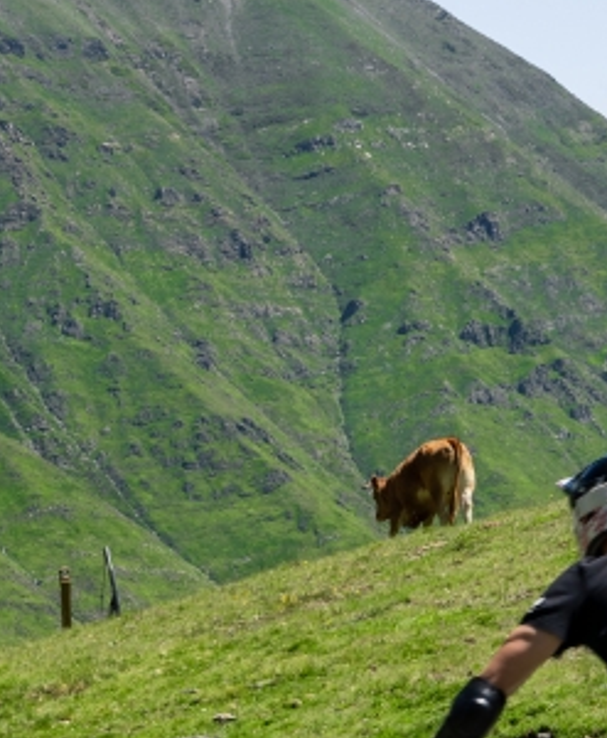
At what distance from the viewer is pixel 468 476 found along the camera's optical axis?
47442 millimetres

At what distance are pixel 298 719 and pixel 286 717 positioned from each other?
0.49 metres

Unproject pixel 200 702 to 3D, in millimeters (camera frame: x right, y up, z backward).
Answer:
(-1884, -6106, -30076)

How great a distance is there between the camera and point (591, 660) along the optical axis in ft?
84.6

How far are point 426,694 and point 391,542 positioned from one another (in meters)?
16.3

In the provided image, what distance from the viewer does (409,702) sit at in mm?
26359

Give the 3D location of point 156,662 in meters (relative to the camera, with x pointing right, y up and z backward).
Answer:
(-3.05, -6.10, -34.09)

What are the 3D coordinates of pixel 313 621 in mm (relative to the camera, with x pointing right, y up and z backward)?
(210, -5215, -34164)

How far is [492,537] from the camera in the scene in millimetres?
38185

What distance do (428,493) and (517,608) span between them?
17504 mm

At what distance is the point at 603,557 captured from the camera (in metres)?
7.88

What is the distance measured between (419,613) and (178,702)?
5011mm

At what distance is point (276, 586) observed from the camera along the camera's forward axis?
40270mm

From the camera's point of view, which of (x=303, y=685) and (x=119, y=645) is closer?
(x=303, y=685)

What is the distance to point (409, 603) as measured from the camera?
33418mm

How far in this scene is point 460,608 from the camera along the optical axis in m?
31.4

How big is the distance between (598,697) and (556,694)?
2.41 ft

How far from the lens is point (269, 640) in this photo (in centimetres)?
3356

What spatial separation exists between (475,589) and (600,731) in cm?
1059
